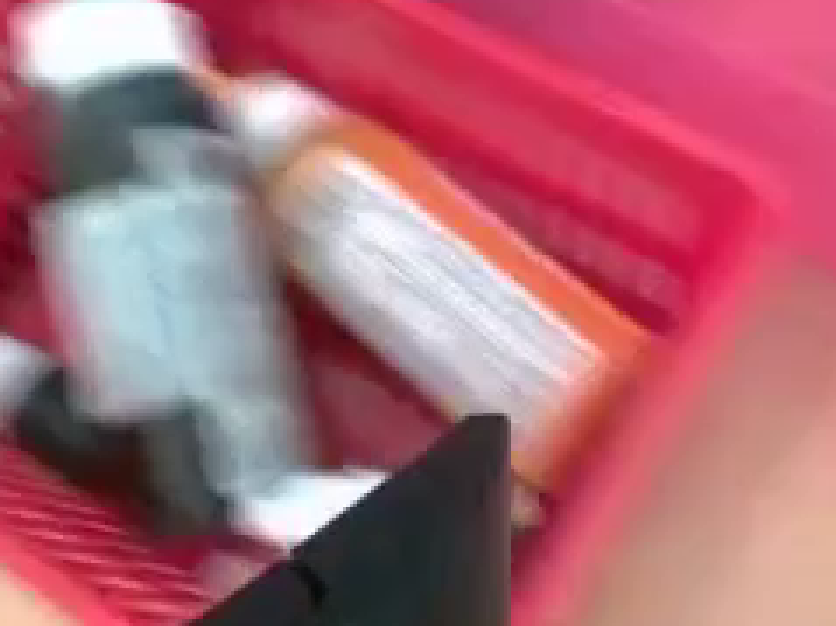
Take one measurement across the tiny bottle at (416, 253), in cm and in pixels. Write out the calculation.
Physical size ≈ 3.2 cm
Opposite edges: (354, 332), (465, 192)
Apparent size = sqrt((465 - 354)^2 + (332 - 192)^2) = 179 px
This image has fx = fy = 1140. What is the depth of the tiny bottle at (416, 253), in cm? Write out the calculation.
Distance = focal length * physical size / apparent size = 1140 * 3.2 / 179 = 20.4 cm
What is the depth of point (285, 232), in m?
0.21
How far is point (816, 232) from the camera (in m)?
0.22
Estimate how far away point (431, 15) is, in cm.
20.0
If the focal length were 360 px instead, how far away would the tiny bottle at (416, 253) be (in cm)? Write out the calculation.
Distance = focal length * physical size / apparent size = 360 * 3.2 / 179 = 6.4 cm
